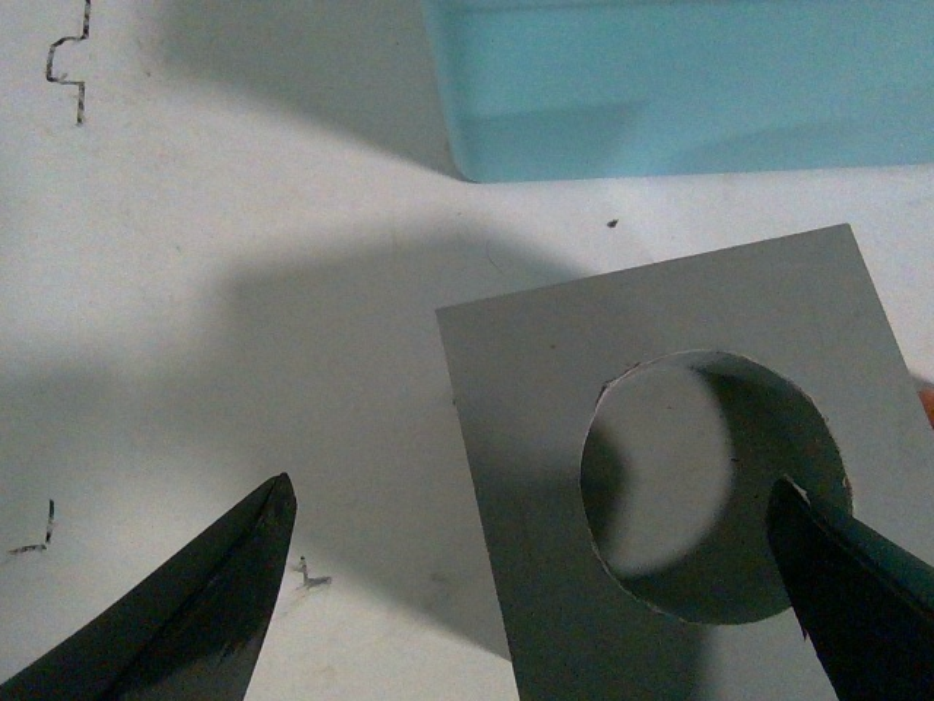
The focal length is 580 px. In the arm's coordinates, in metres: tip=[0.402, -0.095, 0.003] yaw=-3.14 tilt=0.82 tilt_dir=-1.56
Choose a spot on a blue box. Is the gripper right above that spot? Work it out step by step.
Blue box: at (569, 88)
Spot straight below the gripper: (513, 485)
Offset right in the picture ≈ 0.017 m
Offset up in the picture ≈ 0.104 m
Picture right, in the arm's axes = (cos(yaw), sin(yaw)) = (cos(-3.14), sin(-3.14)) = (-1.000, -0.002)
Picture up, in the arm's axes = (-sin(yaw), cos(yaw)) = (0.002, -1.000)
Move = offset right × picture right + offset up × picture up = 0.017 × (-1.000, -0.002) + 0.104 × (0.002, -1.000) = (-0.017, -0.104) m
Target = tip + move = (0.402, -0.095) + (-0.017, -0.104) = (0.385, -0.199) m
Length of the move = √((-0.017)² + (-0.104)²) = 0.105 m
Lined up (within 0.02 m)? 0.105 ≥ 0.02, so no
